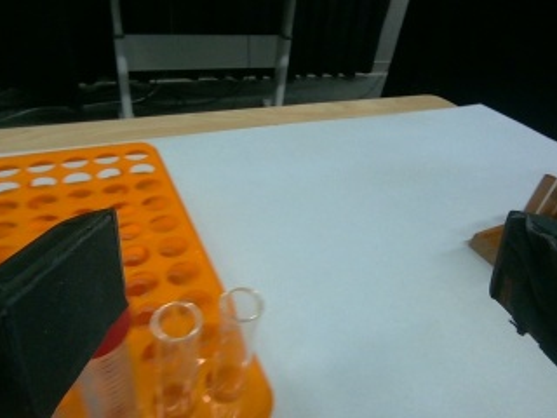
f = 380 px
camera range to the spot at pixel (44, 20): 1.4 m
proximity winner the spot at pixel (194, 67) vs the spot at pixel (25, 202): the spot at pixel (25, 202)
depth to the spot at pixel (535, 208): 0.3 m
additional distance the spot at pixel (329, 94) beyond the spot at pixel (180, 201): 2.1 m
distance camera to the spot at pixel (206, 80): 2.3 m
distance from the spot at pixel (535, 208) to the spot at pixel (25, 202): 0.4 m
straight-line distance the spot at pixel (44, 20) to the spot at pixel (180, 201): 1.5 m
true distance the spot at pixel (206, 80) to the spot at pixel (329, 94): 0.8 m
